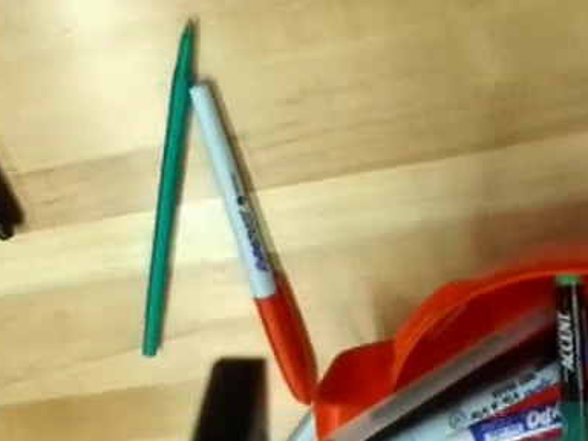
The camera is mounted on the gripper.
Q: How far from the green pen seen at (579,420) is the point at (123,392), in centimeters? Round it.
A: ~22 cm.
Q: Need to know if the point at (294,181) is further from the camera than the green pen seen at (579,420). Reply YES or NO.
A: YES.
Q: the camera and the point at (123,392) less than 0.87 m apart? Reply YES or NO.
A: YES.
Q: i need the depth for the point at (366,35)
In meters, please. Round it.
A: ~0.43 m.
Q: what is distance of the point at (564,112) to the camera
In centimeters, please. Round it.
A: ~42 cm.
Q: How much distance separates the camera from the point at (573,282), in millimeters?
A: ~370 mm.
